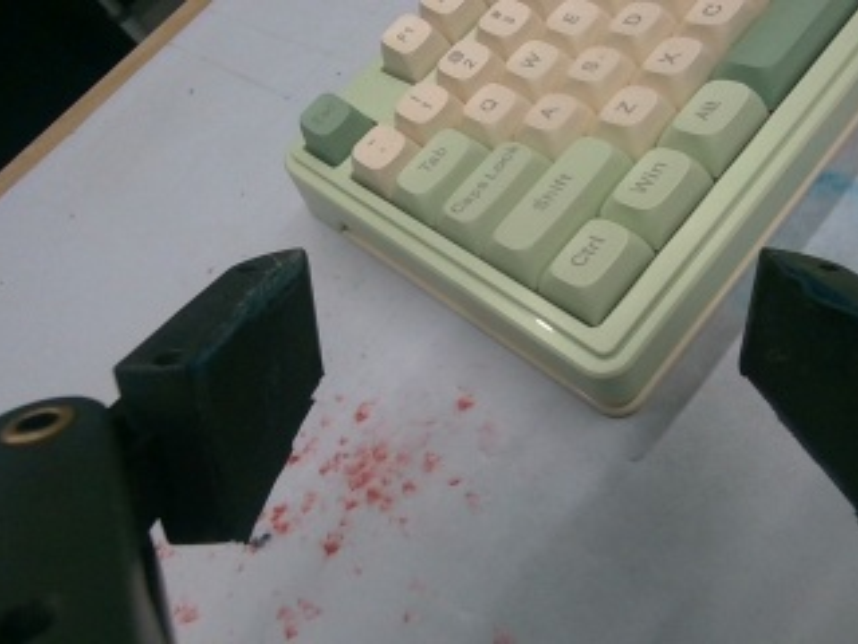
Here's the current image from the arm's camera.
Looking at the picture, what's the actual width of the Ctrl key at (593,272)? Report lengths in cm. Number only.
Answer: 2.2
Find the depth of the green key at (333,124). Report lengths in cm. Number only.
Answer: 17.8
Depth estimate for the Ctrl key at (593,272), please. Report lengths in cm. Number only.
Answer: 12.7
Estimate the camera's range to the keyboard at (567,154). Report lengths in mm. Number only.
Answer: 147
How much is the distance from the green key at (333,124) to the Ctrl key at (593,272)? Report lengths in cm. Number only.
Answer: 10.1
